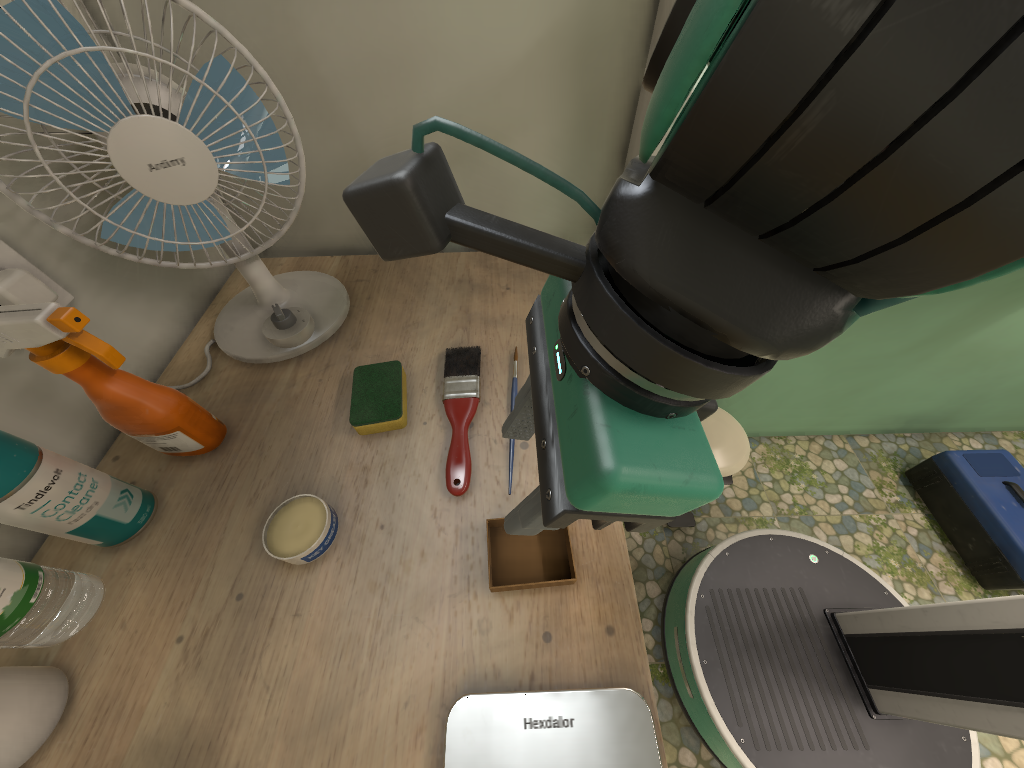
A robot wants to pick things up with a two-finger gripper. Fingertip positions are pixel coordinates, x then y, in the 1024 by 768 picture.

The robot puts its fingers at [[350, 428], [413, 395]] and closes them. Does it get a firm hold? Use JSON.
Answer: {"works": true}

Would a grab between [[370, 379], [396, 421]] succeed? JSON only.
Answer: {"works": false, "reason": "too_narrow"}

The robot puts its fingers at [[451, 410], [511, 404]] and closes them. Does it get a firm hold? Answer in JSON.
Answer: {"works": false, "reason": "finger_hits_object"}

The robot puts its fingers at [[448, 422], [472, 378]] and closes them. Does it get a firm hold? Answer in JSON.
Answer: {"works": false, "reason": "too_narrow"}

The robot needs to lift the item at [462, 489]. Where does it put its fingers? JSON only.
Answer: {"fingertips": [[438, 415], [487, 412]]}

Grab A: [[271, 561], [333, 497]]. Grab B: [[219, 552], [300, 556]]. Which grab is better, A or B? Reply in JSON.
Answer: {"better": "A", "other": "finger_hits_object"}

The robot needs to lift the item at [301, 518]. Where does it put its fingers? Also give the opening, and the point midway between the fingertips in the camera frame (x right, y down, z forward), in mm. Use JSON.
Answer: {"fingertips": [[277, 571], [333, 495]], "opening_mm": 87, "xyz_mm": [-226, 162, 398]}

